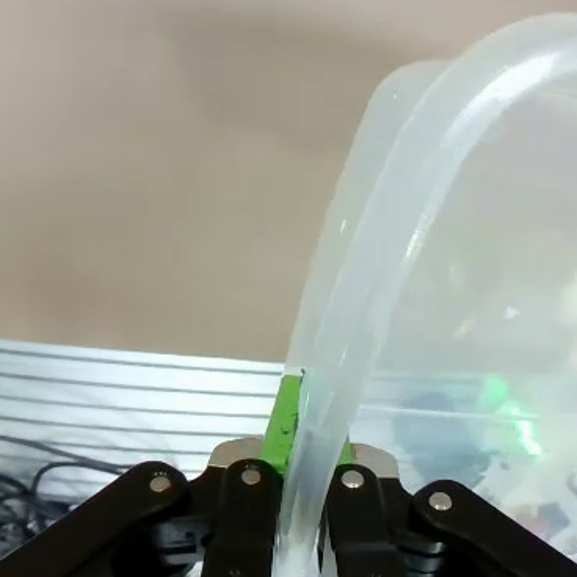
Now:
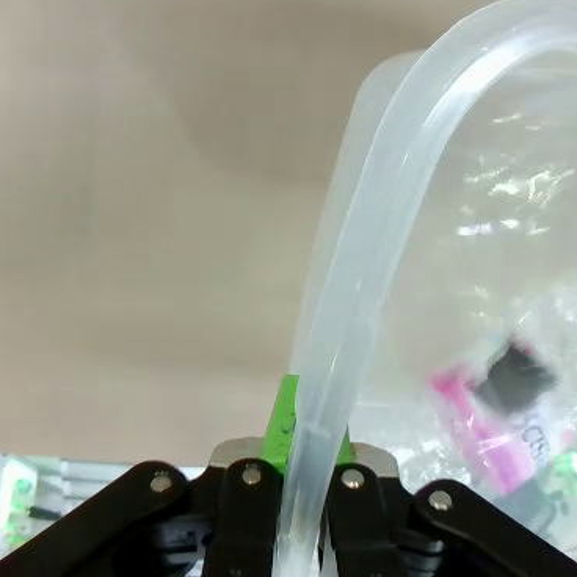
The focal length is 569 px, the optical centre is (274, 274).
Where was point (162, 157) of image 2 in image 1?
[19, 5]
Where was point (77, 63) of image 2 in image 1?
out of view
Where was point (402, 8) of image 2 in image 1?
out of view
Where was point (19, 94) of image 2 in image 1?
out of view
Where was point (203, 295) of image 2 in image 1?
[57, 146]
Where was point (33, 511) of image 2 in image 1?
out of view
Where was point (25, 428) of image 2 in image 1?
out of view
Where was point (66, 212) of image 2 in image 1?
out of view
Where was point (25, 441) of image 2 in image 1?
out of view
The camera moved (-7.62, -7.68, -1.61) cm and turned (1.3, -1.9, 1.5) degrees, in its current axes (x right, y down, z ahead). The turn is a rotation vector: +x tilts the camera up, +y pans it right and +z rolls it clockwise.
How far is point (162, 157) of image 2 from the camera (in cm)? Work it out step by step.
In image 1: (19, 5)
Lens distortion: too large to triangulate
Estimated depth ~ 29.2 cm
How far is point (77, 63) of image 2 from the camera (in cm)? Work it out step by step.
In image 1: out of view, so can't triangulate
Estimated depth ~ 26.2 cm
